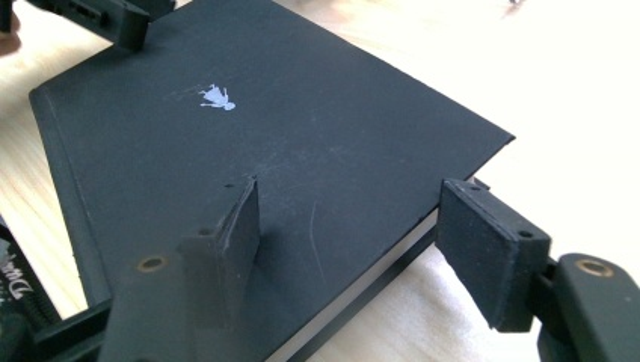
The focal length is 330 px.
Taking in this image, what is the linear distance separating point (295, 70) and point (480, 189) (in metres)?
0.11

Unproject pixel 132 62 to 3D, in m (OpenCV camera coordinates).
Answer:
(-0.110, -0.069, 0.191)

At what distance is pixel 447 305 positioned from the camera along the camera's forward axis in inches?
4.81

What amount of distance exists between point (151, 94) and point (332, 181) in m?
0.12

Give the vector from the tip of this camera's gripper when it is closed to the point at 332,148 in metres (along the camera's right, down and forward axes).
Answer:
(-0.004, -0.019, 0.012)

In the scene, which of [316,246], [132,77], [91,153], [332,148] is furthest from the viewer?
[132,77]

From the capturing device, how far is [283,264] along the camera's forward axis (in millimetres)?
95

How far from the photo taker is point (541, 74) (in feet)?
0.57

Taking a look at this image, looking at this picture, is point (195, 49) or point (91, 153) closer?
point (91, 153)

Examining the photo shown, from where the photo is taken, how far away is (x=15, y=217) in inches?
7.45

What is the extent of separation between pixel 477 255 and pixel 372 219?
31 millimetres

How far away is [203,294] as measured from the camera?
0.07 meters

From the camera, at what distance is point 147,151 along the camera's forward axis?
0.15m

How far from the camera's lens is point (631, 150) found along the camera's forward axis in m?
0.14

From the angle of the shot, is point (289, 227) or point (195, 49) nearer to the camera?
point (289, 227)

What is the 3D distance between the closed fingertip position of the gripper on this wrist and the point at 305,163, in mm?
21

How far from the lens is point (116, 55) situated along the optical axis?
19.8 centimetres

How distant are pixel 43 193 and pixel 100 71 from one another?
8.2 centimetres

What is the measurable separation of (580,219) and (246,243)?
0.429 ft

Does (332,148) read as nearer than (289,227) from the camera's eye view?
No

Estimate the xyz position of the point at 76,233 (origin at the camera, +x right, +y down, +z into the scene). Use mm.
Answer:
(-91, 20, 121)

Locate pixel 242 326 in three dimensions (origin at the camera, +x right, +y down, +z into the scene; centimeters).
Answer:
(-2.1, 3.9, 8.7)

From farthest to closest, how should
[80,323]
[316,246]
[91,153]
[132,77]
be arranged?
1. [132,77]
2. [91,153]
3. [316,246]
4. [80,323]

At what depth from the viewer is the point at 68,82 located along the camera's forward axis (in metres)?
0.19

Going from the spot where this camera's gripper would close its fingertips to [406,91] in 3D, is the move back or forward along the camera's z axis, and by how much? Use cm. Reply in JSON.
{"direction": "forward", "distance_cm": 3.0}

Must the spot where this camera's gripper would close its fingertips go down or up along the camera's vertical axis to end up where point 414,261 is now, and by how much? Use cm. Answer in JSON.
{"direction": "down", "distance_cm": 2.6}

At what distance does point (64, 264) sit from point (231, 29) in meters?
0.16
